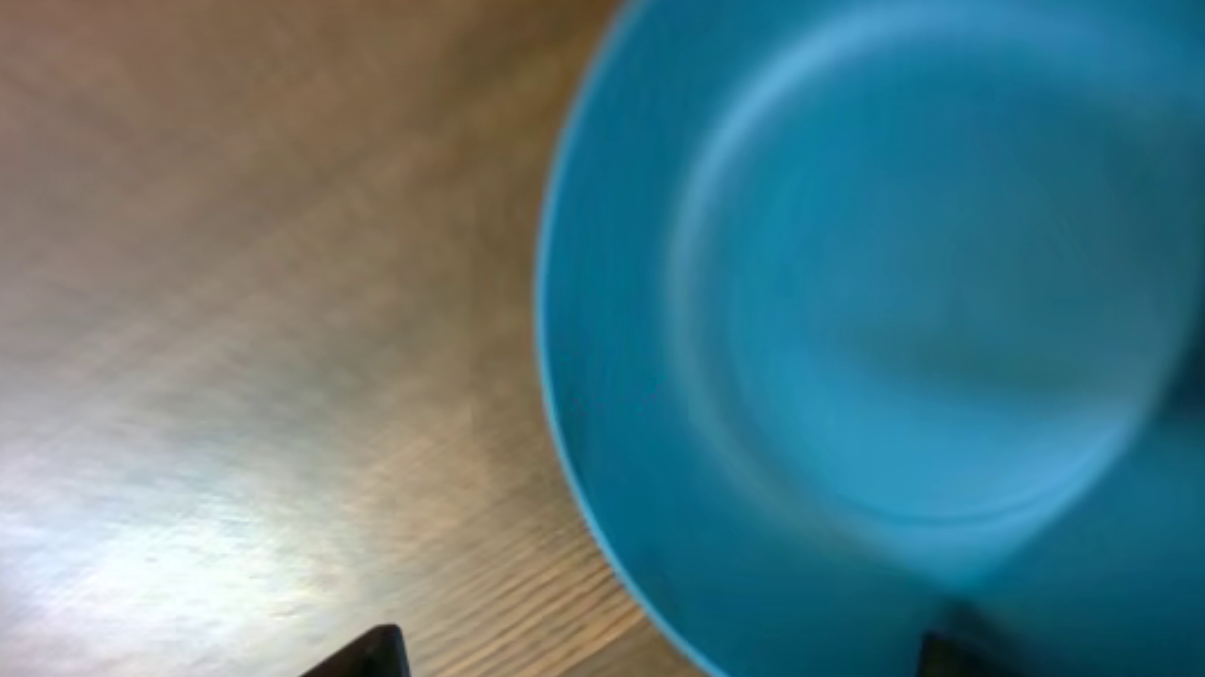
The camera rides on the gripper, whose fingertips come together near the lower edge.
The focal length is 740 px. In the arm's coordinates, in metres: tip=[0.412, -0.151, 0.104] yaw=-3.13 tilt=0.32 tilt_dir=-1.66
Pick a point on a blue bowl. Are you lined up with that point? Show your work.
Blue bowl: pixel (979, 289)
Going straight down, the gripper lands at: (670, 497)
Error right in the image ≈ 0.084 m
Error up in the image ≈ 0.052 m
Image right, in the arm's axes = (cos(yaw), sin(yaw)) = (cos(-3.13), sin(-3.13)) = (-1.000, -0.012)
Image up, in the arm's axes = (-sin(yaw), cos(yaw)) = (0.012, -1.000)
Move = error right × image right + error up × image up = 0.084 × (-1.000, -0.012) + 0.052 × (0.012, -1.000) = (-0.083, -0.053) m
Target = tip + move = (0.412, -0.151) + (-0.083, -0.053) = (0.329, -0.204) m
Distance to move = √((-0.083)² + (-0.053)²) = 0.098 m
Lined up (within 0.02 m)? 0.098 ≥ 0.02, so no
